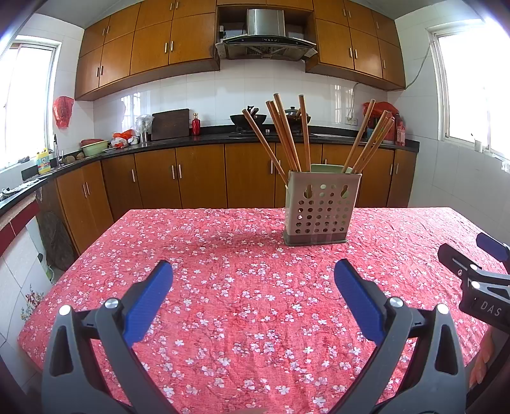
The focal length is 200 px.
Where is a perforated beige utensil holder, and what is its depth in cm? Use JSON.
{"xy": [317, 216], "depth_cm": 33.2}
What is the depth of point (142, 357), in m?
0.139
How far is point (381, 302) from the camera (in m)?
0.065
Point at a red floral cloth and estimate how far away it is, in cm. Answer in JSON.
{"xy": [254, 324], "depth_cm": 20.0}
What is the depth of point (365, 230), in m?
0.392
